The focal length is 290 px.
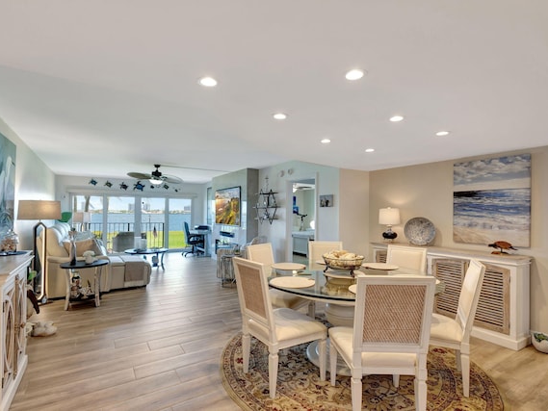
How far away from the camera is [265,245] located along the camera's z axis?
3.59m

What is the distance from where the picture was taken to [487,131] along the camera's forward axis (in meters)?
2.67

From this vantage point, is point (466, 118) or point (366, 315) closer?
point (366, 315)

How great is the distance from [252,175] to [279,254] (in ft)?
6.69

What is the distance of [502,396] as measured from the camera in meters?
2.24

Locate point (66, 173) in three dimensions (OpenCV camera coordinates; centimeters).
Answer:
(-600, -92, 814)

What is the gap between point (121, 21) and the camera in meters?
1.18

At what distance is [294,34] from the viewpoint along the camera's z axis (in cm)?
127

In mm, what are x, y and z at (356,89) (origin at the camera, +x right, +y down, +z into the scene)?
(529, -747, 1841)

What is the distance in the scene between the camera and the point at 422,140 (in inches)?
118

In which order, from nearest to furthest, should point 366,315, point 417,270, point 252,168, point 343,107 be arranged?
point 366,315 < point 343,107 < point 417,270 < point 252,168

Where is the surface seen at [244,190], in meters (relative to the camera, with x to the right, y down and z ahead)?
(-0.73, -0.37, 6.90)

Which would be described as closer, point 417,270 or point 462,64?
point 462,64

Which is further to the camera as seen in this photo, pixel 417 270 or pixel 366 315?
pixel 417 270

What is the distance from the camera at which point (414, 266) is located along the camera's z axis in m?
3.33

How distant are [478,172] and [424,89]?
2.46 meters

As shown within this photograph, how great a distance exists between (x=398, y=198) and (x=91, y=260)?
4812mm

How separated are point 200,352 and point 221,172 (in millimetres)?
5385

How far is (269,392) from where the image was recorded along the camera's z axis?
2.19 metres

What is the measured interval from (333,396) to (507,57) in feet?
7.92

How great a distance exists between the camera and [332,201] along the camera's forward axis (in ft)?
15.9

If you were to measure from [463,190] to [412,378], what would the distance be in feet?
8.16

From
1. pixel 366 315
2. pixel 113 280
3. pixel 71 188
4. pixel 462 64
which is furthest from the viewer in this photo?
pixel 71 188
